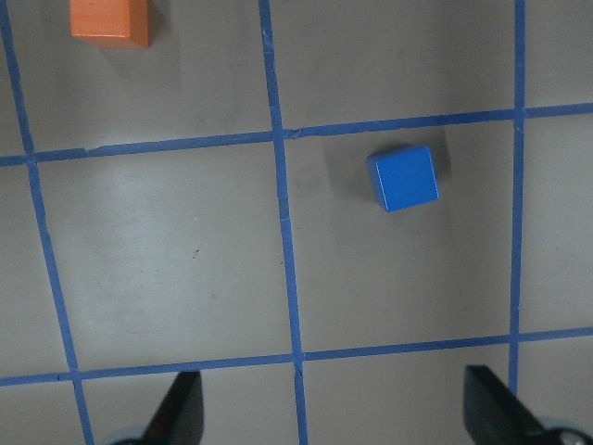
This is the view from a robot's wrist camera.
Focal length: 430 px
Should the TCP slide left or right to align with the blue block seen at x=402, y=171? Right.
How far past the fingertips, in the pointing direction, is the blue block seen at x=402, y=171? 231 mm.
